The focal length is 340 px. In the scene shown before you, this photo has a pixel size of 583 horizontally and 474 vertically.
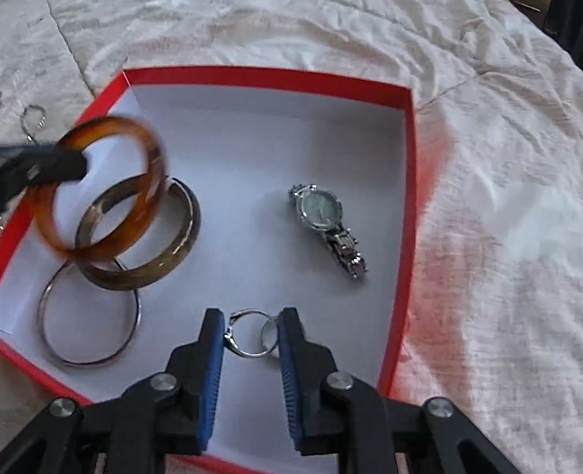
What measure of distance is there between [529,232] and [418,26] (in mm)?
255

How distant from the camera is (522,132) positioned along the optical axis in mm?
198

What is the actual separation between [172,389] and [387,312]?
10.5 cm

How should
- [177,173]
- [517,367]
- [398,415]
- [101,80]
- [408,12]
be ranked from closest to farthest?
[398,415]
[517,367]
[177,173]
[101,80]
[408,12]

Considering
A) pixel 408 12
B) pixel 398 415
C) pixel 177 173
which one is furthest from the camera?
pixel 408 12

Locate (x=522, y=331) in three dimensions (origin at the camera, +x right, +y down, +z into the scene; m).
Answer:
(0.114, 0.045, 0.130)

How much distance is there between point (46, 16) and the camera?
44.9cm

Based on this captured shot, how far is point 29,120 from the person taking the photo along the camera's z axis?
23.4 centimetres

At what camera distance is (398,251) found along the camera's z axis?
16.2 cm

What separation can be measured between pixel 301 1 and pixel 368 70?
19.2 cm

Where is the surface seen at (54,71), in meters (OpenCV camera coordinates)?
(-0.268, -0.193, 0.278)

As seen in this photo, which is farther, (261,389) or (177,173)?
(177,173)

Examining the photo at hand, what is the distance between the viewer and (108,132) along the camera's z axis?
14.2cm

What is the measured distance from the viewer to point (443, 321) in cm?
13.9

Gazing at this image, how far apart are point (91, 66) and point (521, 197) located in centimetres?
38.5

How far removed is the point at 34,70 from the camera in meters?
0.296

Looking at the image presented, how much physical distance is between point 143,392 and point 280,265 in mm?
104

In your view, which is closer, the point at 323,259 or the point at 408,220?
the point at 408,220

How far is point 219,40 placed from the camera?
277mm

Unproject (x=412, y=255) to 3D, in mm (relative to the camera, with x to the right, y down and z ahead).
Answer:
(48, 7, 126)

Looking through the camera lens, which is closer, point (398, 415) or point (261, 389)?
point (398, 415)

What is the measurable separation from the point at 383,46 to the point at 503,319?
243 millimetres

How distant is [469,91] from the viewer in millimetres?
226
